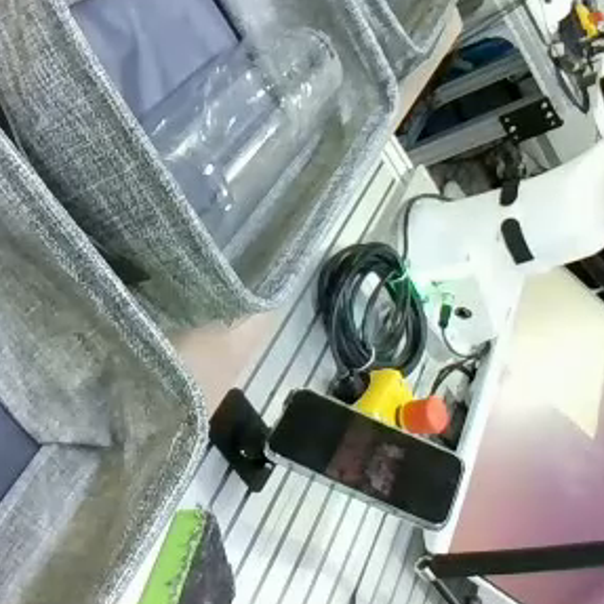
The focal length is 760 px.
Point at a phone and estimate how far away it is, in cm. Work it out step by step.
Location: (369, 453)
Opposite edges: (278, 418), (456, 498)
Size in pixels = √((456 - 278)² + (498 - 418)²) = 195 px
Actual size ≈ 16.3 cm
Distance = focal length × actual size / size in pixels = 760 × 16.3 / 195 = 63.5 cm
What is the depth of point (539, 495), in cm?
90.5
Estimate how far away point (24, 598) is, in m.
0.327
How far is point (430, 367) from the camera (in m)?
0.919
